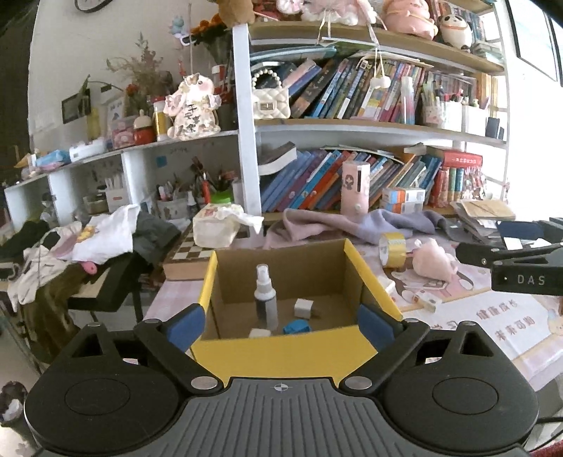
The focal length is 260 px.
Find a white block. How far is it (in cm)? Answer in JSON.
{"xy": [302, 310], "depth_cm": 43.2}
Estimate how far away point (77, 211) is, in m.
0.862
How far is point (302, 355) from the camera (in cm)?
27.2
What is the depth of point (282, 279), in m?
0.474
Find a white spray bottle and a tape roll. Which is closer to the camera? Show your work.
White spray bottle: pixel (264, 294), depth: about 38.7 cm
Tape roll: pixel (391, 243), depth: about 53.8 cm
Depths: 38.7 < 53.8
Closer: white spray bottle
